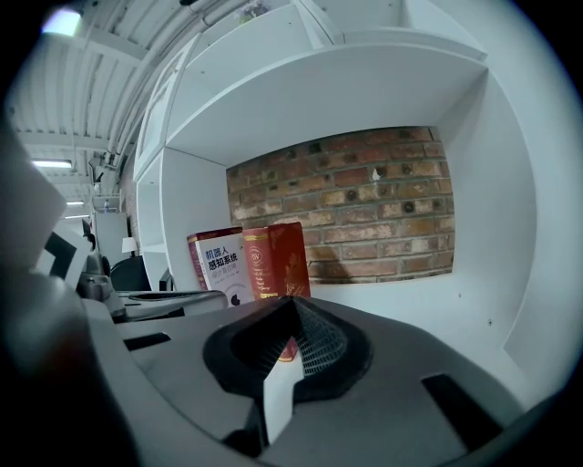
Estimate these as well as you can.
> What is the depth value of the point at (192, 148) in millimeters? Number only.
289
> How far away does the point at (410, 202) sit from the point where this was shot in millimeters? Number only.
340
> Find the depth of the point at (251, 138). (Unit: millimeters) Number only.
315
